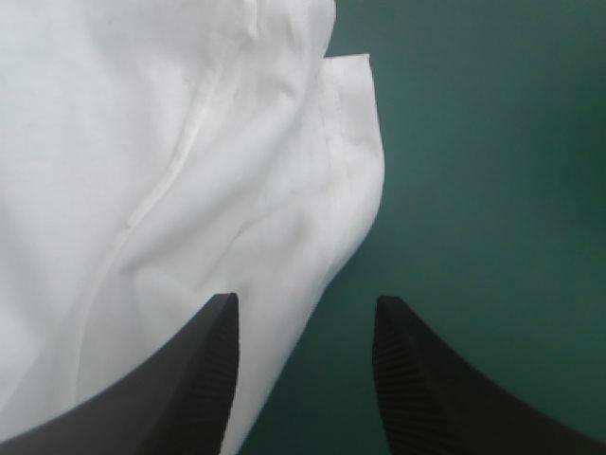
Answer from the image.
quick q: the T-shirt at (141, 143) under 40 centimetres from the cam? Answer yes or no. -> yes
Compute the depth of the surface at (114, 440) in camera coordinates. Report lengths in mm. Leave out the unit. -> 61
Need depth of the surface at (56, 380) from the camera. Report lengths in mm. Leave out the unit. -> 179
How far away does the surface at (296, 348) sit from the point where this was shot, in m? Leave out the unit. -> 0.192
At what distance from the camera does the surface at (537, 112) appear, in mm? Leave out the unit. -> 193
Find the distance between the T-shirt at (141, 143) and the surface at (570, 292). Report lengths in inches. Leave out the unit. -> 7.3
